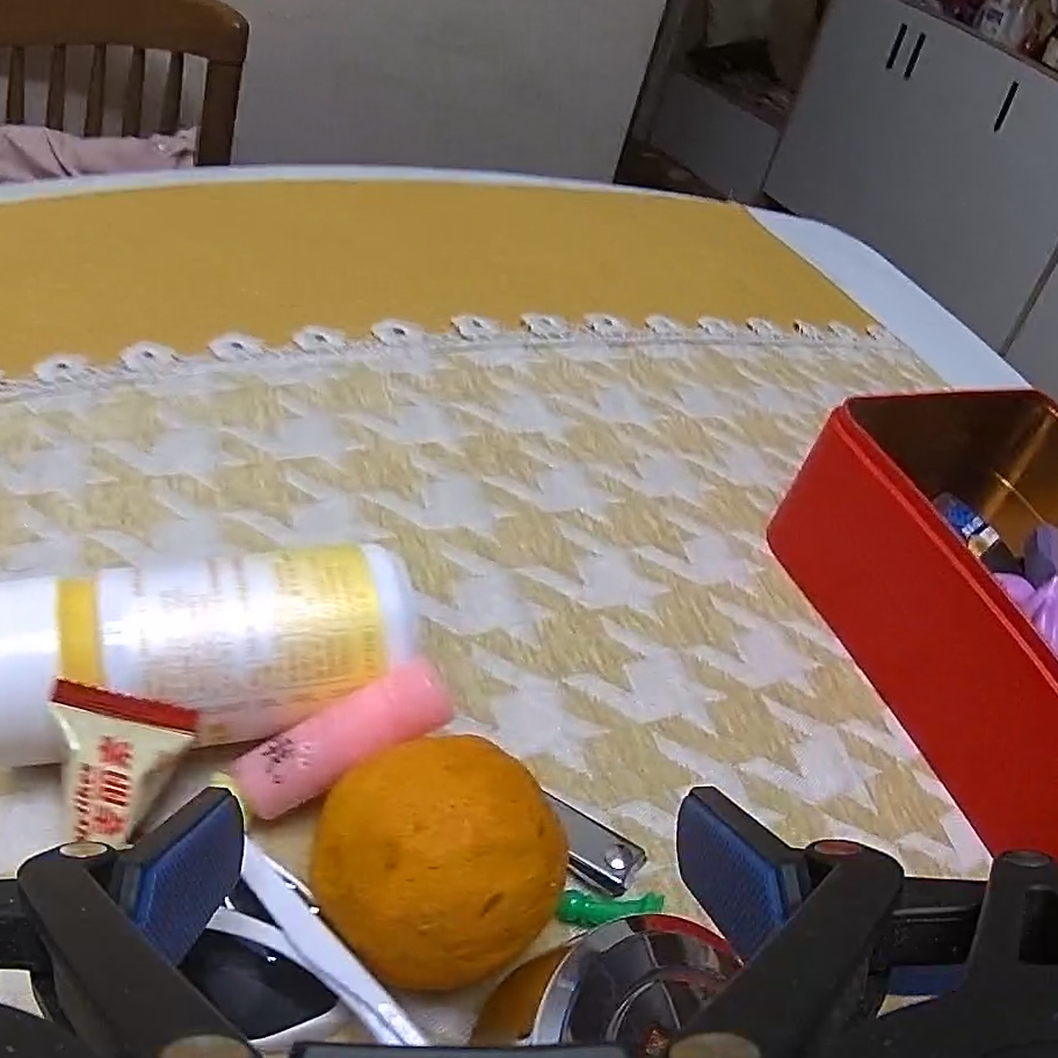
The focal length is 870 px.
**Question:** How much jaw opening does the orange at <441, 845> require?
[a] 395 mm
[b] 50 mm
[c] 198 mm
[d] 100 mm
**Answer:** b

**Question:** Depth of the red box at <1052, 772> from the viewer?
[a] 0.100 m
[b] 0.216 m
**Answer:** b

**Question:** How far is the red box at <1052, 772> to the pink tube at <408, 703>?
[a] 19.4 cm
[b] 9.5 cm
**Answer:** a

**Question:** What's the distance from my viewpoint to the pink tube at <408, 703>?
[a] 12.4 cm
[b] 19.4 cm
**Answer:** b

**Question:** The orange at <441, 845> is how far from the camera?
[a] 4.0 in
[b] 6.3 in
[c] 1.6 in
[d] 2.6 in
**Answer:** b

